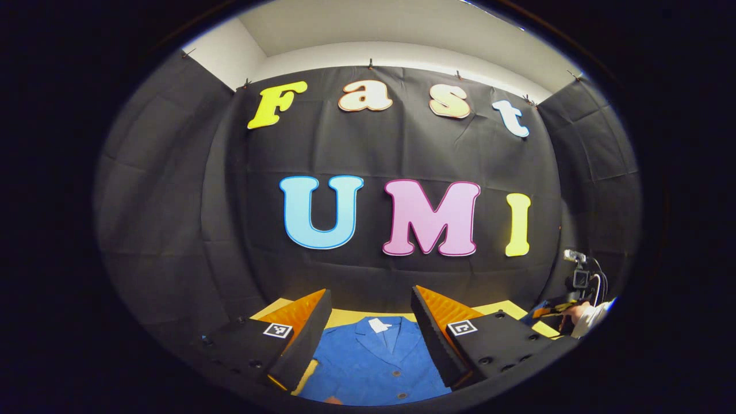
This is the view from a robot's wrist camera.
From the camera's point of view, is the spot at (x=265, y=295) or the yellow table @ (x=345, y=317) farther away?
In this photo, of the yellow table @ (x=345, y=317) and the spot at (x=265, y=295), the more distant one is the spot at (x=265, y=295).
Check whether the distance from the camera to the spot at (x=389, y=250) is below 97 cm.
yes
Find the distance between the spot at (x=317, y=139) and the camera.
From the viewpoint of this photo, the spot at (x=317, y=139) is 67.8 cm away.
Please tell me the depth of the spot at (x=437, y=255) as seen from the camera.
The camera sees the spot at (x=437, y=255) at a depth of 63.3 cm.
Straight-line distance, the spot at (x=265, y=295) to the spot at (x=437, y=255)?
The spot at (x=265, y=295) and the spot at (x=437, y=255) are 84.7 cm apart.
Range to the spot at (x=392, y=118)?
The estimated depth of the spot at (x=392, y=118) from the camera is 66.6 cm.
Please determine how far apart the spot at (x=234, y=295) and the yellow table @ (x=345, y=317) are.
The 3D distance between the spot at (x=234, y=295) and the yellow table @ (x=345, y=317) comes to 62.3 cm.
